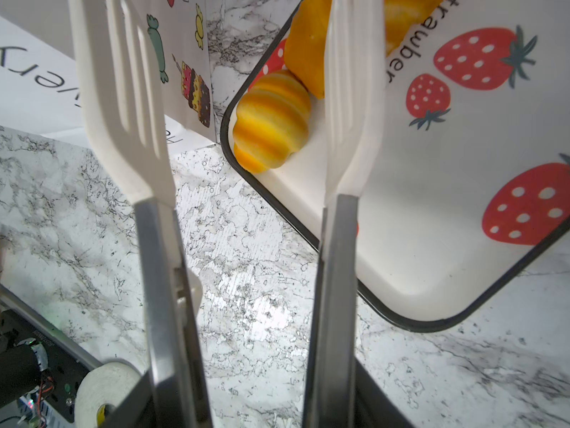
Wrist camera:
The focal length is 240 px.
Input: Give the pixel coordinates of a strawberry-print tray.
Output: (x=426, y=260)
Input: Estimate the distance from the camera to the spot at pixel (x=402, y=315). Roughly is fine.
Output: 21 cm
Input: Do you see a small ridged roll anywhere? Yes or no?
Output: yes
